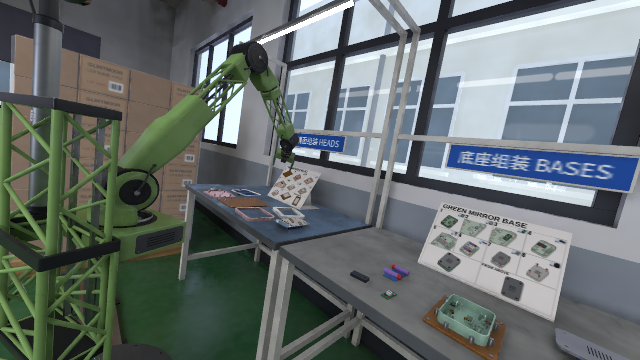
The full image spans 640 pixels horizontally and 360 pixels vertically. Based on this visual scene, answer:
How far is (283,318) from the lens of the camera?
960mm

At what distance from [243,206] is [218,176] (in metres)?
2.128

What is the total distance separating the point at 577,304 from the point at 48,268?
5.237 feet

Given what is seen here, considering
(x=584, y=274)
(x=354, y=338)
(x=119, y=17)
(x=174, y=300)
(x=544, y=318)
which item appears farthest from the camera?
(x=119, y=17)

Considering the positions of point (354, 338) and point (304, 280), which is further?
point (304, 280)

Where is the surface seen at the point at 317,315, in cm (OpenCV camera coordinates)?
(-1.9, 102.4, 173.1)

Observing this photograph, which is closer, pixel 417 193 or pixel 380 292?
pixel 380 292

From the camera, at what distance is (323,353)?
1.405 metres

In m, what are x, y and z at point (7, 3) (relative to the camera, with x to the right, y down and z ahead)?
(-5.134, -2.900, 3.764)

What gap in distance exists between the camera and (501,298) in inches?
31.17

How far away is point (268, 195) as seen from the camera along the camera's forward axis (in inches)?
72.91

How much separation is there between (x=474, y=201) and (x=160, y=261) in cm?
250.9

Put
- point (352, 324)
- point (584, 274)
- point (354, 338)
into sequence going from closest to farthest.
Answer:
point (584, 274) → point (352, 324) → point (354, 338)

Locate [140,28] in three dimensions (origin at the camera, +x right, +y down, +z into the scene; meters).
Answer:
(-3.876, -3.271, 4.948)

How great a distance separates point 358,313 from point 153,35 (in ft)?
22.182

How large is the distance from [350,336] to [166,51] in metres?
6.706

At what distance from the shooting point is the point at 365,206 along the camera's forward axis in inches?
61.49

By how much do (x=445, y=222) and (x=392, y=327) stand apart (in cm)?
59.6

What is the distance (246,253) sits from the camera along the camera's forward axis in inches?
99.48

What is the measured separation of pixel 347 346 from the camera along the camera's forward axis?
1.488 m

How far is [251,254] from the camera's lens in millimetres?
2523

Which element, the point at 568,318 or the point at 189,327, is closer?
the point at 568,318

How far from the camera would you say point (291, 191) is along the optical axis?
171.8 centimetres
